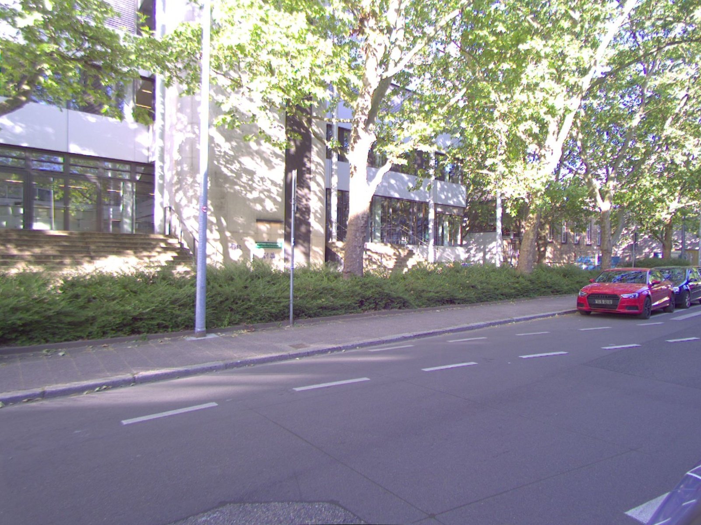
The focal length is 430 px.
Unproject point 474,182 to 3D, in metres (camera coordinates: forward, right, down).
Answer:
(43.02, 12.30, -7.62)

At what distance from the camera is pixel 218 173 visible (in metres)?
16.7

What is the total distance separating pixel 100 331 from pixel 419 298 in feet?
26.6

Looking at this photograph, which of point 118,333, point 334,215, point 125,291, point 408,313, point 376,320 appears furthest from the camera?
point 334,215

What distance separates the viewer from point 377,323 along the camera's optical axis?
9.87 metres

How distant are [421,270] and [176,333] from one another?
340 inches

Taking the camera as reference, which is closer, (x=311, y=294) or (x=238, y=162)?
(x=311, y=294)

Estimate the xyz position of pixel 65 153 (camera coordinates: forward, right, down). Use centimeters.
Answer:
(1775, -1166, -428)

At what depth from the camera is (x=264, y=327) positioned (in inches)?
353

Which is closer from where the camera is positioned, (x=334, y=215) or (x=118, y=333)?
(x=118, y=333)

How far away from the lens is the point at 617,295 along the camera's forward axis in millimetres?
12083

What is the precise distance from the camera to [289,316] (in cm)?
951

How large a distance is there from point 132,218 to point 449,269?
14.0 metres

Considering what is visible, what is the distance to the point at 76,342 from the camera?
692 cm

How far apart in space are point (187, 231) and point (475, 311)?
35.5ft

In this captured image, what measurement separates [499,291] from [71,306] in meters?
12.3

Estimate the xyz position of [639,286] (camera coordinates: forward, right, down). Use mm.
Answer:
(12054, 8011, 650)

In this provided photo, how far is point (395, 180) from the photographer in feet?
97.0

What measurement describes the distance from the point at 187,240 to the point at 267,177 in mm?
4064

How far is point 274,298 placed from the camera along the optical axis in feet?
31.2

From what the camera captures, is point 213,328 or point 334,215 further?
point 334,215

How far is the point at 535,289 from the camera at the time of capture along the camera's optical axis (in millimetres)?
16280

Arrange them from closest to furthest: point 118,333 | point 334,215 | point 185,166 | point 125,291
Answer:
1. point 118,333
2. point 125,291
3. point 185,166
4. point 334,215
